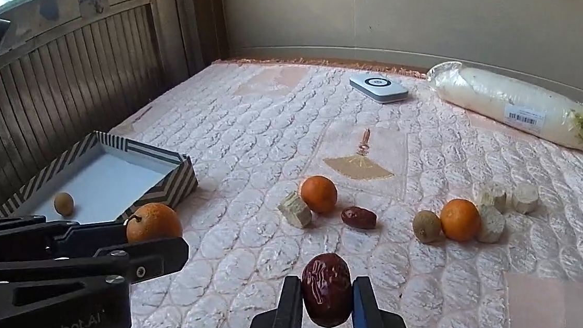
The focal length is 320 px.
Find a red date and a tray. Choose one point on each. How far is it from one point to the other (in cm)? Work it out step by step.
Red date: at (324, 281), depth: about 11.5 cm
Tray: at (108, 173), depth: about 34.7 cm
Gap in the image plane: about 28.3 cm
Depth gap = 34.7 - 11.5 = 23.2 cm
Distance = sqrt(gap in the image plane^2 + depth gap^2) = sqrt(28.3^2 + 23.2^2) = 36.6 cm
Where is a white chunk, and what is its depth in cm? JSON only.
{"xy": [492, 230], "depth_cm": 23.8}
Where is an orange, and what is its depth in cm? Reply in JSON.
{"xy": [460, 215], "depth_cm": 23.6}
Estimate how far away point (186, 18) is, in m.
0.69
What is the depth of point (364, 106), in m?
0.45
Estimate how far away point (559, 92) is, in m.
0.63
